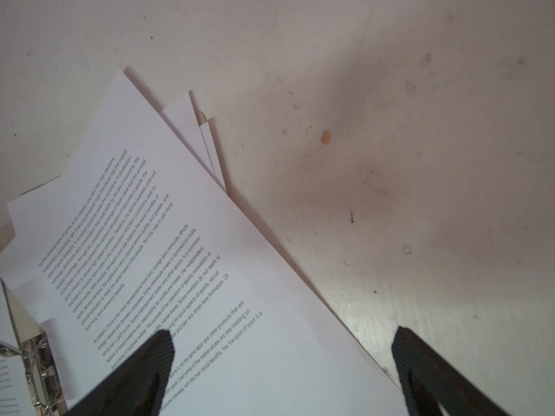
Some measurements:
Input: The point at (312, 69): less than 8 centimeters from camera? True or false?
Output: False
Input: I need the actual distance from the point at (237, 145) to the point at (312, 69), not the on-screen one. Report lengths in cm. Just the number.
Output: 6.5
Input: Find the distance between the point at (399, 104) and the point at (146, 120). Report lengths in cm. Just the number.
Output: 17.5
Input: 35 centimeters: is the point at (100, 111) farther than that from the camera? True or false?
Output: False
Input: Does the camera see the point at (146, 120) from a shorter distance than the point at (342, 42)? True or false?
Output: False
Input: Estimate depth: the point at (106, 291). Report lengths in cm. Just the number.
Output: 20.5
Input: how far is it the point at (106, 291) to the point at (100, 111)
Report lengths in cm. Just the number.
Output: 14.0
